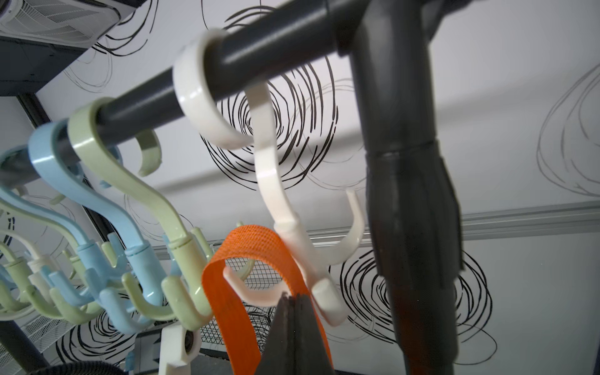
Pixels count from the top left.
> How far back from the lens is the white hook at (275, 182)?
99 millimeters
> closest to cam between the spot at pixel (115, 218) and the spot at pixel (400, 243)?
the spot at pixel (400, 243)
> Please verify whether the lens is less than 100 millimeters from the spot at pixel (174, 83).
yes
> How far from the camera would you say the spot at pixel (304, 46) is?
65 millimeters
